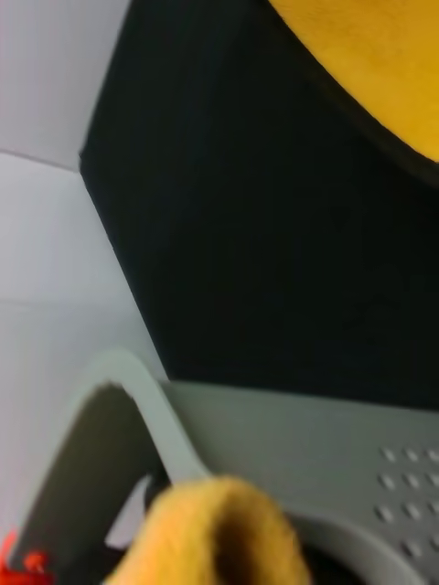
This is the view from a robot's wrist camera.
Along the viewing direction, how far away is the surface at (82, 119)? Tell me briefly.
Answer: It's about 69.1 centimetres away.
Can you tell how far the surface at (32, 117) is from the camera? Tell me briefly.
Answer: About 66.9 centimetres.
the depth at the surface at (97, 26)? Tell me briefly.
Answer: Estimated at 64.4 centimetres.
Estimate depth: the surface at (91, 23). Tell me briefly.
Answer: It's 64.1 centimetres away.
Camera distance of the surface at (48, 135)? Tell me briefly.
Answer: The camera is 68.6 centimetres from the surface at (48, 135).
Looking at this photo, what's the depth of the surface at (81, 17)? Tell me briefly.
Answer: About 63.5 centimetres.
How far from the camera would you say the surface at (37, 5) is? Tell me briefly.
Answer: About 61.2 centimetres.
